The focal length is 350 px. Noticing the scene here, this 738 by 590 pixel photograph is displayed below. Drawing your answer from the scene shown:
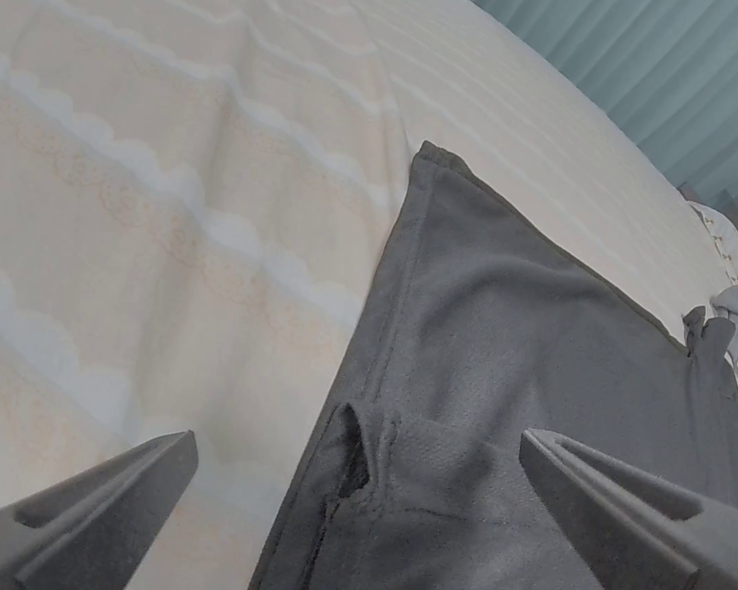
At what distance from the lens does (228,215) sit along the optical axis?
137 mm

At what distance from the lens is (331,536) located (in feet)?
0.306

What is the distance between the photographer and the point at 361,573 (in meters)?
0.089

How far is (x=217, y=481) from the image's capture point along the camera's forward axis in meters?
0.095

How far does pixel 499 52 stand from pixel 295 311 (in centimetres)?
68.7

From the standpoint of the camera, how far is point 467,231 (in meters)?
0.198

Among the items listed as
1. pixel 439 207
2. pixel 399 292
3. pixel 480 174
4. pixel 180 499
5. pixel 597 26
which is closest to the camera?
pixel 180 499

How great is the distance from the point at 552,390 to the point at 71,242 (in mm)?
222

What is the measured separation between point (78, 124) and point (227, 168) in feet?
0.242

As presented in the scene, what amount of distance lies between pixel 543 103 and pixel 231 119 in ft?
1.772

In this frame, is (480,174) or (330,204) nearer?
(330,204)

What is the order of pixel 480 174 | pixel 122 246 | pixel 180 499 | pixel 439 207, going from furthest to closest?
pixel 480 174, pixel 439 207, pixel 122 246, pixel 180 499

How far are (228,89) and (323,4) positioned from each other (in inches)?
9.21

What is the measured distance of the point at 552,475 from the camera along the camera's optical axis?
0.247 ft

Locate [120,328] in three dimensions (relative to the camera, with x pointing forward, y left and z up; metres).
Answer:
(0.098, 0.079, -0.012)

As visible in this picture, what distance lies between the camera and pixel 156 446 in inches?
2.95

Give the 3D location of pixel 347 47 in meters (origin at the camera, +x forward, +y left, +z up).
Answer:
(0.263, 0.018, 0.214)

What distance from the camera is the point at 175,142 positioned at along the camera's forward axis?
13.7cm

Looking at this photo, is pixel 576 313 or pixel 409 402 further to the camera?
pixel 576 313

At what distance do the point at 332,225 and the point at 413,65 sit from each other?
25.1cm

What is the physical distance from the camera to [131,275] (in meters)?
0.106

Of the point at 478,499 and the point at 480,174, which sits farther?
the point at 480,174

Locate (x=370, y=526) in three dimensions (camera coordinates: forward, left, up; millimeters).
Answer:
(99, -1, -72)
